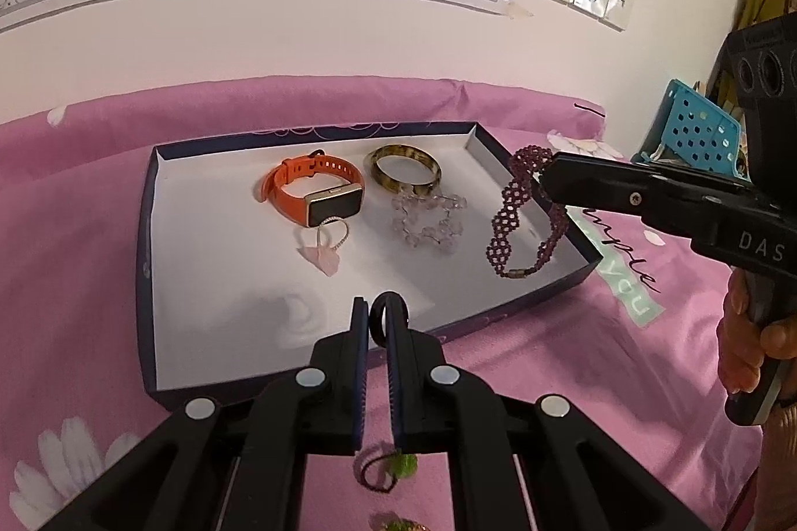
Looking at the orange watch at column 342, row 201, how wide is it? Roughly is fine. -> 7 cm, roughly.
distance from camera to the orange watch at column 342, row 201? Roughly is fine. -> Roughly 24 cm.
